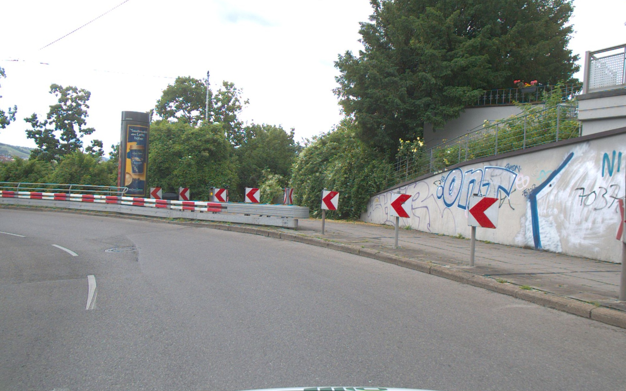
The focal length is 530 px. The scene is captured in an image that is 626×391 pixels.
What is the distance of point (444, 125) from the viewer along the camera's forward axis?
19.7 meters

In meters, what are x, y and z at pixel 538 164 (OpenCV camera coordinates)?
(5.34, -0.66, 12.77)

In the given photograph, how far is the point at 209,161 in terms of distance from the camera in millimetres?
33533

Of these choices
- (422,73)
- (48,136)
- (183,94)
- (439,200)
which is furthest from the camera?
(183,94)

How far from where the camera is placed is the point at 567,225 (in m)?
11.7

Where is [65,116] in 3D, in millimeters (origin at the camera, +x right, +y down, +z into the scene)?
(-19212, -5493, 40002)

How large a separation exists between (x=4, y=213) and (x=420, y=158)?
19.7m

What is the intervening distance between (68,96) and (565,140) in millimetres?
35983

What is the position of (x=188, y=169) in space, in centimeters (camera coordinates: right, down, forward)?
(-792, -132, 3206)

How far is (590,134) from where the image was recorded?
12.2 meters

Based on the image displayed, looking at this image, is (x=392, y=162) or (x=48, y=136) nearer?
(x=392, y=162)

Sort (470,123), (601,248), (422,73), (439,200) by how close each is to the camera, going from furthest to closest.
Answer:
(470,123) > (422,73) > (439,200) > (601,248)

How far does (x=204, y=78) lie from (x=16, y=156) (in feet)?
51.9

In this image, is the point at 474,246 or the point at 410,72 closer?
the point at 474,246

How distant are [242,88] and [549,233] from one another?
37598 millimetres

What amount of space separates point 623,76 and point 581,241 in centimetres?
362

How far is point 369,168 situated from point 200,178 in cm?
1587

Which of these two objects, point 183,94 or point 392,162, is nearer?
point 392,162

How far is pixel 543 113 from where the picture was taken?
1496 cm

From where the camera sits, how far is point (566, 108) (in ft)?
50.6

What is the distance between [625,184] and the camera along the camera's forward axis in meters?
10.5

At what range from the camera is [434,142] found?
20.4 m

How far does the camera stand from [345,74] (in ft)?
68.2
